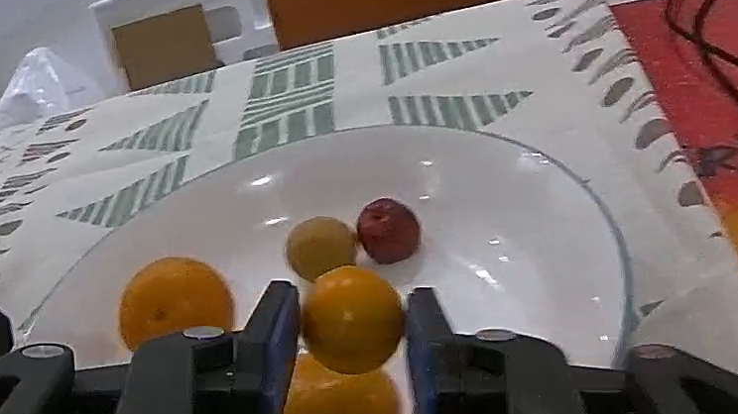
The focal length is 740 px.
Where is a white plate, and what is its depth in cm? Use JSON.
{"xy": [522, 250], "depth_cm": 24.7}
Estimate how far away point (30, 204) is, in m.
0.414
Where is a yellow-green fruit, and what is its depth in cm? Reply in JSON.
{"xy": [318, 246], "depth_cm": 27.6}
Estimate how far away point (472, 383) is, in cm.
9.3
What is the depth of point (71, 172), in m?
0.444
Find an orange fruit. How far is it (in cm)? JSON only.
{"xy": [175, 294], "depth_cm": 24.7}
